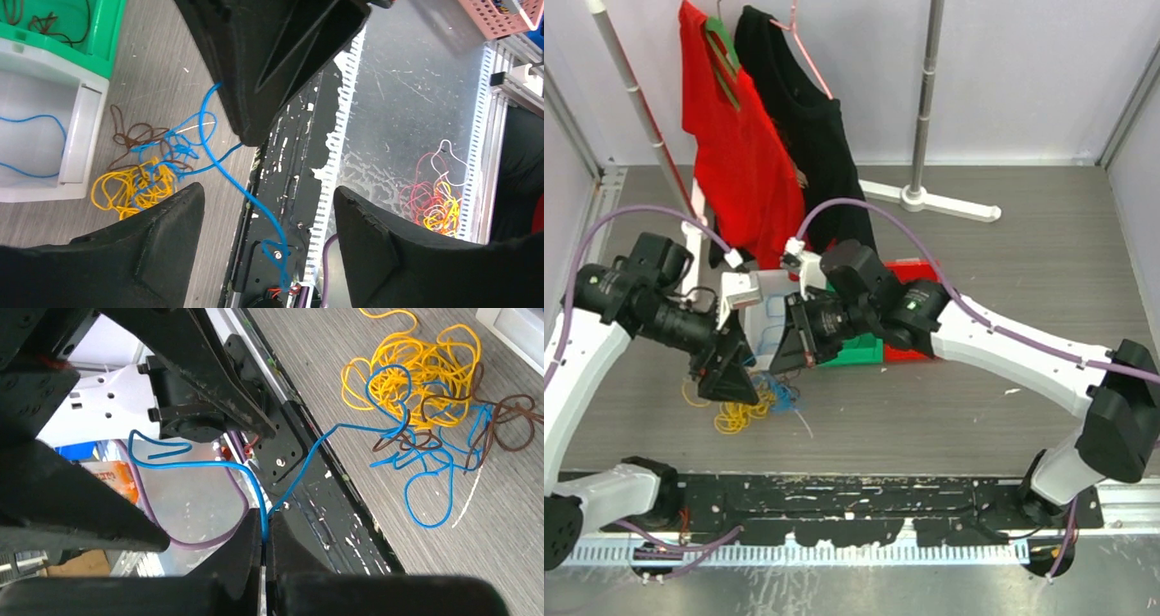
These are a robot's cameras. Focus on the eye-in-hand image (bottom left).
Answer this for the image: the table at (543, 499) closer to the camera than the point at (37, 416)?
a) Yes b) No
b
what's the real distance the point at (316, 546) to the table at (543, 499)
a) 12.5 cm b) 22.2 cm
b
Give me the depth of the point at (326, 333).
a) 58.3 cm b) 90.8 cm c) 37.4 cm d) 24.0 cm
c
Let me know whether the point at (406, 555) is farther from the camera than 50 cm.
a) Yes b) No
b
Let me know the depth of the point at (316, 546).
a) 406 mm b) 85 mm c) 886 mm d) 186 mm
a
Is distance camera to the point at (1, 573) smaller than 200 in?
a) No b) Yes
b
